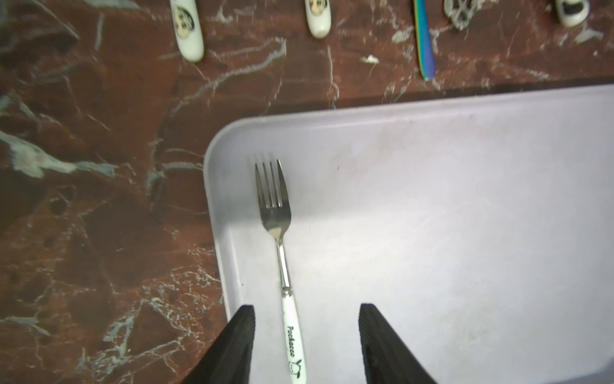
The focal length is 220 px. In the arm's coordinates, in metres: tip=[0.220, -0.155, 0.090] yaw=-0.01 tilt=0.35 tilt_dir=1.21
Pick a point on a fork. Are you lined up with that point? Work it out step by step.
Fork: pixel (274, 213)
Where the gripper would land: (294, 244)
Offset right in the picture ≈ -0.015 m
Offset up in the picture ≈ 0.025 m
Picture right, in the arm's axes = (cos(yaw), sin(yaw)) = (cos(-0.01), sin(-0.01)) = (1.000, -0.010)
Picture up, in the arm's axes = (-sin(yaw), cos(yaw)) = (0.010, 1.000)
Move = offset right × picture right + offset up × picture up = -0.015 × (1.000, -0.010) + 0.025 × (0.010, 1.000) = (-0.015, 0.025) m
Target = tip + move = (0.220, -0.155) + (-0.015, 0.025) = (0.205, -0.130) m
Length of the move = √((-0.015)² + 0.025²) = 0.029 m
Lined up (within 0.02 m)? 0.029 ≥ 0.02, so no
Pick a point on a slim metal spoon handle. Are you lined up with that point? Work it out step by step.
Slim metal spoon handle: pixel (425, 43)
Where the gripper would land: (294, 244)
Offset right in the picture ≈ 0.099 m
Offset up in the picture ≈ 0.143 m
Picture right, in the arm's axes = (cos(yaw), sin(yaw)) = (cos(-0.01), sin(-0.01)) = (1.000, -0.010)
Picture up, in the arm's axes = (-sin(yaw), cos(yaw)) = (0.010, 1.000)
Move = offset right × picture right + offset up × picture up = 0.099 × (1.000, -0.010) + 0.143 × (0.010, 1.000) = (0.100, 0.142) m
Target = tip + move = (0.220, -0.155) + (0.100, 0.142) = (0.320, -0.013) m
Length of the move = √(0.100² + 0.142²) = 0.174 m
Lined up (within 0.02 m)? 0.174 ≥ 0.02, so no
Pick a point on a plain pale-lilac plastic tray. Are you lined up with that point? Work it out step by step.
Plain pale-lilac plastic tray: pixel (465, 233)
Where the gripper would land: (294, 244)
Offset right in the picture ≈ 0.146 m
Offset up in the picture ≈ 0.004 m
Picture right, in the arm's axes = (cos(yaw), sin(yaw)) = (cos(-0.01), sin(-0.01)) = (1.000, -0.010)
Picture up, in the arm's axes = (-sin(yaw), cos(yaw)) = (0.010, 1.000)
Move = offset right × picture right + offset up × picture up = 0.146 × (1.000, -0.010) + 0.004 × (0.010, 1.000) = (0.146, 0.003) m
Target = tip + move = (0.220, -0.155) + (0.146, 0.003) = (0.366, -0.152) m
Length of the move = √(0.146² + 0.003²) = 0.146 m
Lined up (within 0.02 m)? 0.146 ≥ 0.02, so no
